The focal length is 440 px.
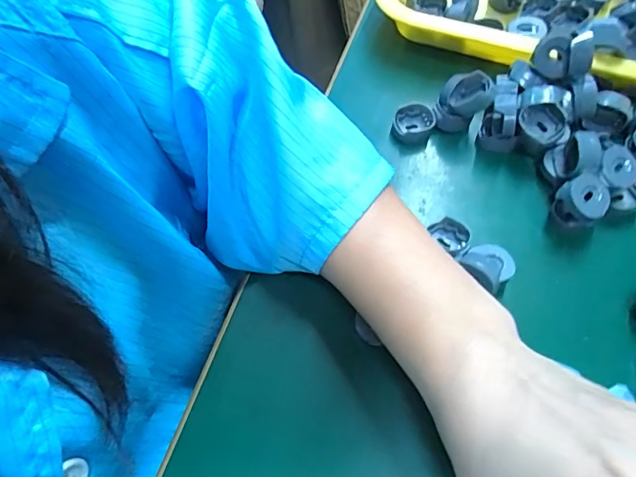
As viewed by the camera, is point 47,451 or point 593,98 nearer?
point 47,451

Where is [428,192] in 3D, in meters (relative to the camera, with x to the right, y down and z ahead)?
(0.075, -0.031, 0.295)

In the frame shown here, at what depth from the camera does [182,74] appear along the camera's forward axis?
197 millimetres

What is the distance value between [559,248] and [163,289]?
23.8cm

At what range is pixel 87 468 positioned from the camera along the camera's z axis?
19.2 cm

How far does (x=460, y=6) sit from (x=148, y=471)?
383 millimetres

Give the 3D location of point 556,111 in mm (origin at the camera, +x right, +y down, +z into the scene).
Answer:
(153, -82, 279)

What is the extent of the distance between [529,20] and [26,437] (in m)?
0.401

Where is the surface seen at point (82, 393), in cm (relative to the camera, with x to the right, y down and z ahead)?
(-9.8, 6.5, 18.6)

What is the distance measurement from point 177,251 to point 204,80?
0.082 metres

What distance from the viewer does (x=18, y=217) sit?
15.3 centimetres

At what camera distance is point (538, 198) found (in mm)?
291

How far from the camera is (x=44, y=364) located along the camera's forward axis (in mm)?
177

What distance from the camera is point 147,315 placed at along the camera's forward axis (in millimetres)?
229

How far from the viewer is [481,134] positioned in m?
0.310

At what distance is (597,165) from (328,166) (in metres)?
0.169

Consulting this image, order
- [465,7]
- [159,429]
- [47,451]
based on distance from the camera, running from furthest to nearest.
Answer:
[465,7]
[159,429]
[47,451]

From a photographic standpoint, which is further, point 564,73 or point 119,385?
point 564,73

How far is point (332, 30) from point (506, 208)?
10.01 inches

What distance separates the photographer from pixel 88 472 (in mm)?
193

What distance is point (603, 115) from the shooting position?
299mm

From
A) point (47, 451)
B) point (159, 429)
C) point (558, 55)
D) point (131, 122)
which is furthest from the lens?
point (558, 55)
